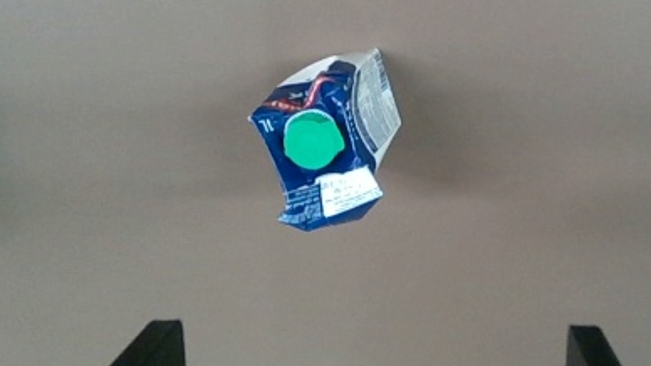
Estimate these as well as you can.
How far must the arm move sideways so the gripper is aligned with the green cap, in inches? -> left by 2.0in
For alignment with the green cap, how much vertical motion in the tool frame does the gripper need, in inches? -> up by 0.5in
